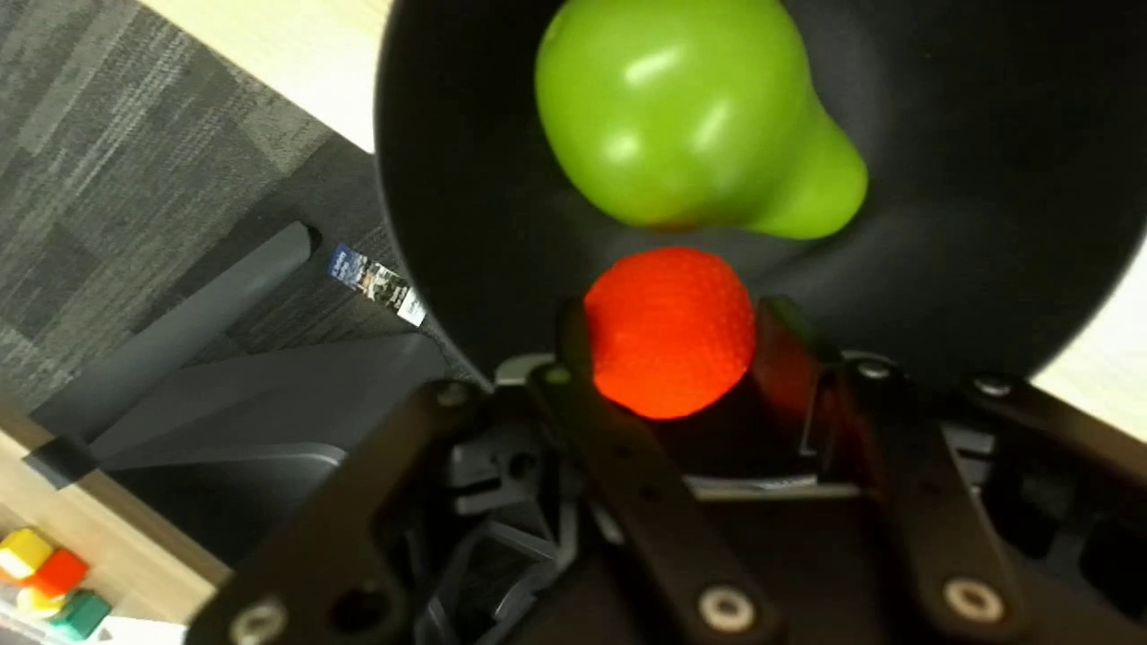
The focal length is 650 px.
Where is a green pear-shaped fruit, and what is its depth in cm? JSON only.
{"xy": [691, 111], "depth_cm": 14.3}
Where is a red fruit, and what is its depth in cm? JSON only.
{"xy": [671, 333], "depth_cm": 15.9}
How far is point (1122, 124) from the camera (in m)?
0.14
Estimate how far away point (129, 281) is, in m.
1.43
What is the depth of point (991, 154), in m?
0.17
